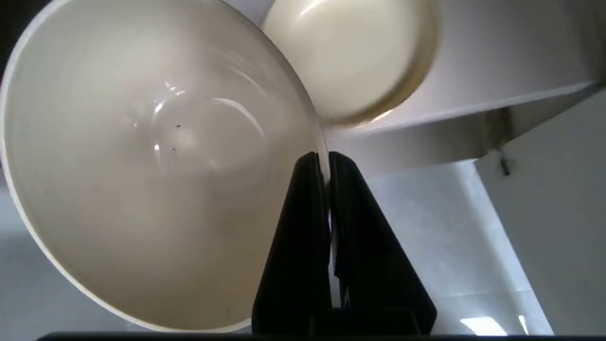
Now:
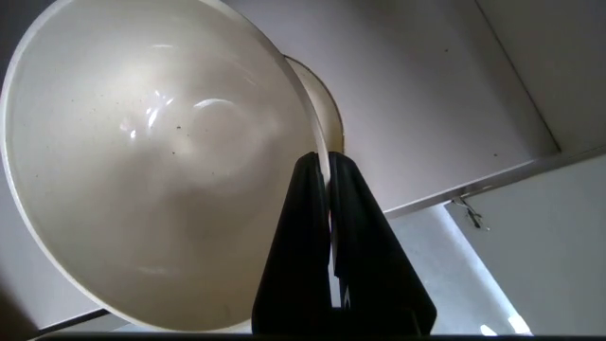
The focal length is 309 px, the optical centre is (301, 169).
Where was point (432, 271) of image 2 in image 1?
[445, 226]
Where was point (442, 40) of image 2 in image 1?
out of view
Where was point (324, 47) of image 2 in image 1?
out of view
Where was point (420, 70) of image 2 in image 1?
out of view
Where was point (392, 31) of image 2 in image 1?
out of view
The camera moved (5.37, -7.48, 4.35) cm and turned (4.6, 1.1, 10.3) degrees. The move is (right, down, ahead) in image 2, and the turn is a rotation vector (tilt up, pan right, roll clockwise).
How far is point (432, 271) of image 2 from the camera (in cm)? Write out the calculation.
Match in image 1: (445, 226)
Lens distortion: small
With the camera's turn undone = (445, 226) rotated by (-4.6, -1.1, -10.3) degrees = (450, 225)
Shift in y = 225 - 271 = -46 px
Pixels from centre = 225 - 169 = 56 px
Depth = (focal length × move down - pixels from centre × move ahead) / shift = (309 × (-7.48) - 56 × 4.35) / (-46) = (-2311.32 - 243.6) / (-46) = -2554.92 / (-46) = 55.5 cm
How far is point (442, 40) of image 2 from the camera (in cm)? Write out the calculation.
Match in image 1: out of view, so can't triangulate
Depth by eye ≈ 20.7 cm
